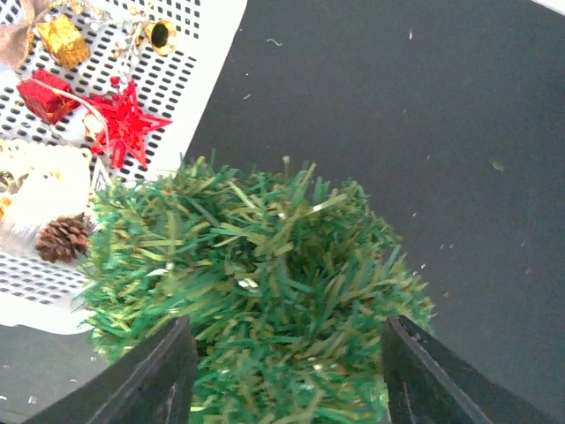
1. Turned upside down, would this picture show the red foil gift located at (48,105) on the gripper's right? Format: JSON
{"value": "yes"}
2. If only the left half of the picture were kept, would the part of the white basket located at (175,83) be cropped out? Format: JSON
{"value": "no"}
